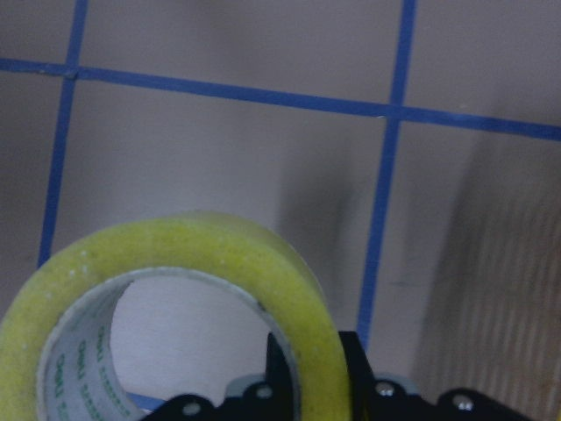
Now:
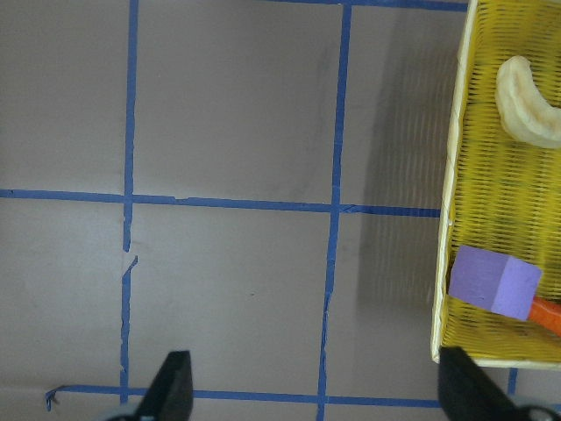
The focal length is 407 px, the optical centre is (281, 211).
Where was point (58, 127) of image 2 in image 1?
out of view
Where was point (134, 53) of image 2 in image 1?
[61, 164]
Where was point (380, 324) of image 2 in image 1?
out of view
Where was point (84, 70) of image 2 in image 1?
out of view
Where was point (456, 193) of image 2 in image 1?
out of view
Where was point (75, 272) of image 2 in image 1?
out of view
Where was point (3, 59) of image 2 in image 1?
out of view
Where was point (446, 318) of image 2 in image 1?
out of view
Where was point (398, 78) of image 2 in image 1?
[471, 244]
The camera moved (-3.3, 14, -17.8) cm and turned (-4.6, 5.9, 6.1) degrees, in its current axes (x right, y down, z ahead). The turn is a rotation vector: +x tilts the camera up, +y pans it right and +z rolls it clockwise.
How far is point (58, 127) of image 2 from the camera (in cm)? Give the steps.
In image 1: out of view, so can't triangulate
Depth ~ 47.0 cm
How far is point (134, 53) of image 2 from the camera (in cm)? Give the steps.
In image 1: (61, 164)
Lens distortion: small
With the camera's turn undone = (61, 164) rotated by (4.6, -5.9, -6.1) degrees = (-5, 154)
Disparity in x = -5 - 134 = -139 px
Pixels from centre = -5 - 281 = -286 px
Depth = (focal length * move right - pixels from centre * move ahead) / disparity = (407 * (-3.3) - (-286) * (-17.8)) / (-139) = (-1343.1 - 5090.8) / (-139) = -6433.9 / (-139) = 46.3 cm
